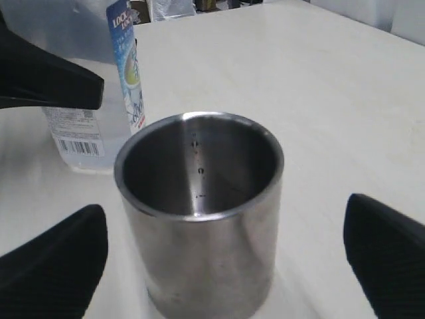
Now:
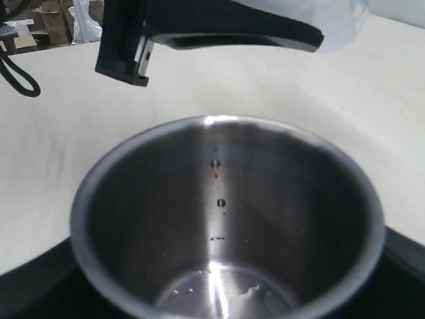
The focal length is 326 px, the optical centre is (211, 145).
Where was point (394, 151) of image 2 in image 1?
[327, 130]
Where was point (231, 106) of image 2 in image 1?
[202, 95]
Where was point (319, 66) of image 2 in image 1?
[277, 59]
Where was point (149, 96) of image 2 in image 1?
hidden
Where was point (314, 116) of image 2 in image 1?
[269, 103]
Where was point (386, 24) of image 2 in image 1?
[337, 20]
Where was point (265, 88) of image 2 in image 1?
[231, 79]
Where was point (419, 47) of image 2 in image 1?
[361, 42]
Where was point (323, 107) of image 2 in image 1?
[277, 96]
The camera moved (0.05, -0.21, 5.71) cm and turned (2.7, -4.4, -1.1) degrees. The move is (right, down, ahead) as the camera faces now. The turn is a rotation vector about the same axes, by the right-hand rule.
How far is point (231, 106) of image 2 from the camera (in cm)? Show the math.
In image 1: (202, 95)
Lens distortion: small
Without the rotation = (202, 95) rotated by (-2.7, 4.4, 1.1) degrees = (228, 111)
Shift in y = 111 - 106 = 5 px, too small to triangulate
Depth ≈ 29.6 cm
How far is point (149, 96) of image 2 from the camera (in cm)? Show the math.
In image 1: hidden, so can't triangulate
Depth ≈ 32.7 cm
